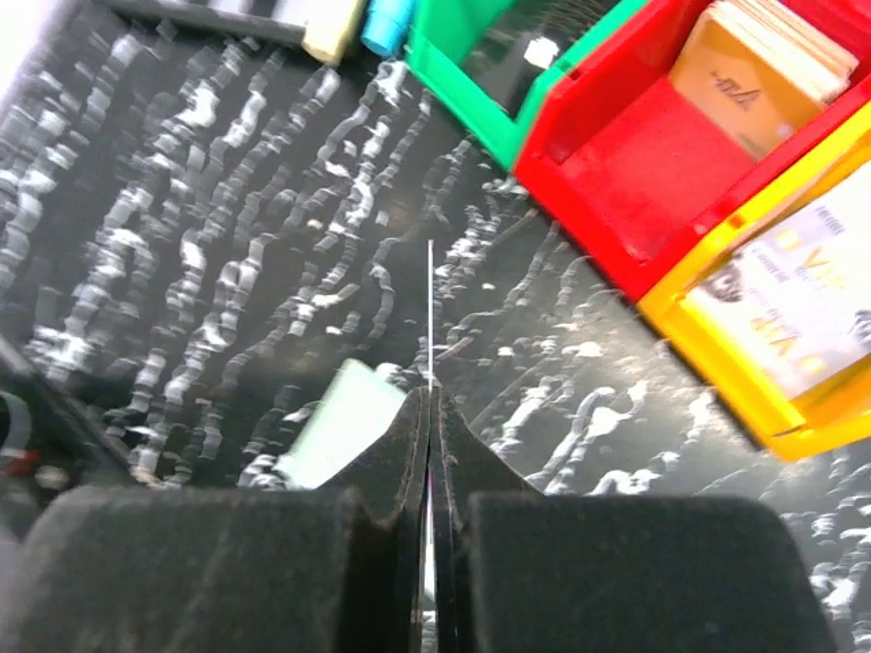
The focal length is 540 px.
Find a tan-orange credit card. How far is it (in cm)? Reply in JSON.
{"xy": [727, 78], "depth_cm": 32.2}
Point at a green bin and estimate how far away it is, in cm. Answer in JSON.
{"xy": [449, 27], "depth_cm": 37.2}
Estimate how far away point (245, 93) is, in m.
0.471
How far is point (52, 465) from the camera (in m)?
0.481
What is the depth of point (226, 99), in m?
0.477
